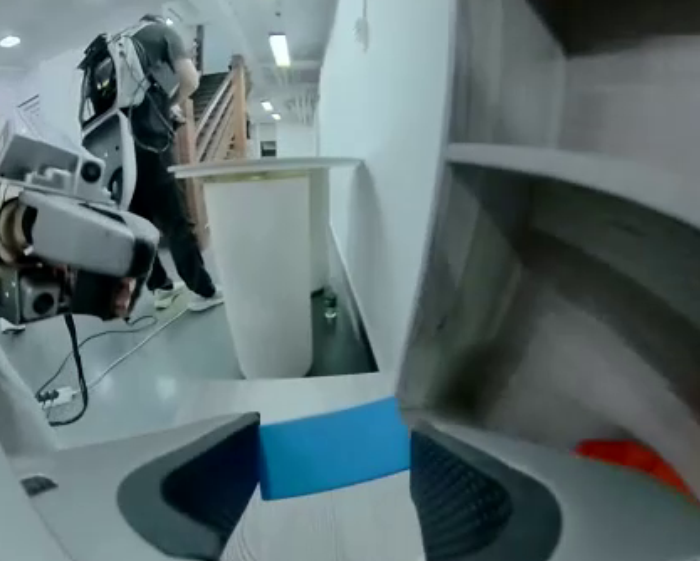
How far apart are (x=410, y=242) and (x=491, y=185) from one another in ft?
1.376

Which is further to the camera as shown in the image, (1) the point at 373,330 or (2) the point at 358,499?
(1) the point at 373,330

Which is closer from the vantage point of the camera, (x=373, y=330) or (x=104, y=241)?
(x=104, y=241)

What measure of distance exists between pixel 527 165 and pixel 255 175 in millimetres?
547

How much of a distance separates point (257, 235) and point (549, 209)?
0.594m

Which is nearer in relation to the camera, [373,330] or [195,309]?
[373,330]

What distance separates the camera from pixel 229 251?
2.048 feet

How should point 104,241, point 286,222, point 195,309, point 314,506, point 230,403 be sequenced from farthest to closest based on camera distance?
point 195,309 → point 286,222 → point 230,403 → point 314,506 → point 104,241

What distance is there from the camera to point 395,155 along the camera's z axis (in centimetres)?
69.9

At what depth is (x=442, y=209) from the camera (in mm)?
215

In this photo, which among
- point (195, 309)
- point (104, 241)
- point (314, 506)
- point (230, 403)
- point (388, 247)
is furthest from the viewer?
point (195, 309)

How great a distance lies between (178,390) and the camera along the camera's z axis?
79.6cm

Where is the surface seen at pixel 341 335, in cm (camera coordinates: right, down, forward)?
(-3.9, 25.7, 116.8)

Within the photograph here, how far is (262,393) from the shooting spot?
1.181 feet

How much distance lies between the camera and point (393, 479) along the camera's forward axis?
0.847 ft

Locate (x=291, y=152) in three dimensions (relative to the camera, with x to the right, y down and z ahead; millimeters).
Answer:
(-1112, -2481, 4504)

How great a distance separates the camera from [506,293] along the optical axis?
27.1 cm

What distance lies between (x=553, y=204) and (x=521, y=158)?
0.137 metres

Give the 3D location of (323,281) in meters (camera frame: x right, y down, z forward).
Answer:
(-0.153, 0.004, 1.432)

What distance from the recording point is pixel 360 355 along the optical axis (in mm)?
1058

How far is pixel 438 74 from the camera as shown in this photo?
0.410m

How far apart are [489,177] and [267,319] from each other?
0.682m

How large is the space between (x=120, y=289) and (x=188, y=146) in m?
2.240
